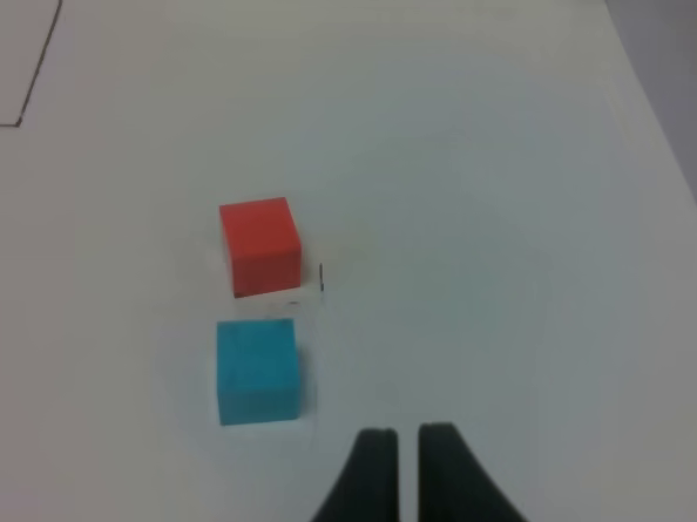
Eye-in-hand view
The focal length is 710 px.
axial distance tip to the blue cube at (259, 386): 21.0 cm
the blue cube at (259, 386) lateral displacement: left by 5.5 cm
